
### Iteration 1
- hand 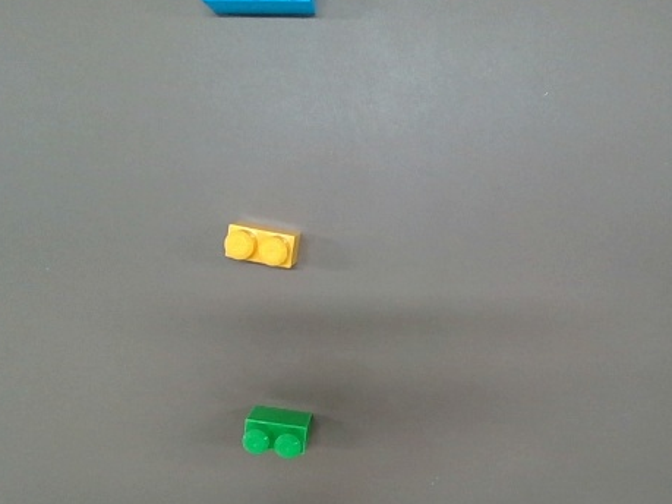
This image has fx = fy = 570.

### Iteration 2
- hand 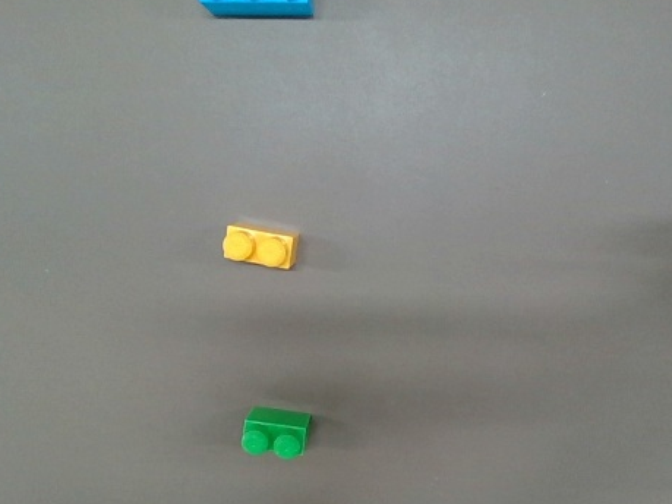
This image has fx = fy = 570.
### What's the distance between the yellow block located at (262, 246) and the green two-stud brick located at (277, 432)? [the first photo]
Around 0.19 m

